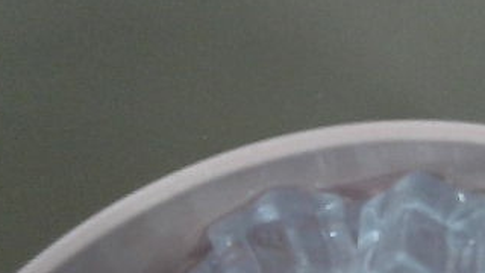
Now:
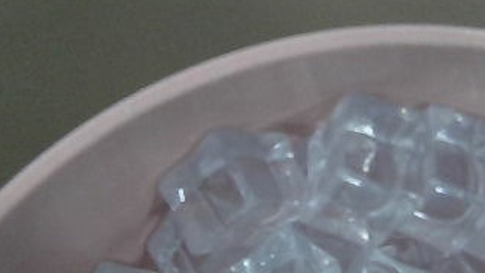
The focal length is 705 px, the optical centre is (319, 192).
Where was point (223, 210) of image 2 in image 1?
[268, 265]
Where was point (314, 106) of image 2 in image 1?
[374, 177]
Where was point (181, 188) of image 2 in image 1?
[229, 235]
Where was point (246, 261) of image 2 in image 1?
out of view
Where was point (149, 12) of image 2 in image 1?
[209, 39]
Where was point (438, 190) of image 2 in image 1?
out of view
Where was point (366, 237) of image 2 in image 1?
out of view
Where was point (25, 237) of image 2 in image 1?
out of view
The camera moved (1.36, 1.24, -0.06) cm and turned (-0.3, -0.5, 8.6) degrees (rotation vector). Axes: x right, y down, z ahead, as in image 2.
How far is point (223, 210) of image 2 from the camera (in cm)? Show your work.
Same point in image 1: (268, 265)
Lens distortion: small
Corrected for the turn = (268, 265) rotated by (0.3, 0.5, -8.6) degrees = (285, 268)
Disparity in x = 285 - 223 = 62 px
Pixels from centre = 285 - 319 = -34 px
Depth = (focal length * move right - pixels from centre * move ahead) / disparity = (705 * 1.36 - (-34) * (-0.06)) / 62 = (958.8 - 2.04) / 62 = 956.76 / 62 = 15.4 cm
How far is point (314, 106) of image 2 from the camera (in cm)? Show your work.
Same point in image 1: (374, 177)
Lens distortion: small
Corrected for the turn = (374, 177) rotated by (0.3, 0.5, -8.6) degrees = (377, 165)
Disparity in x = 377 - 314 = 63 px
Pixels from centre = 377 - 319 = 58 px
Depth = (focal length * move right - pixels from centre * move ahead) / disparity = (705 * 1.36 - 58 * (-0.06)) / 63 = (958.8 - (-3.48)) / 63 = 962.28 / 63 = 15.3 cm
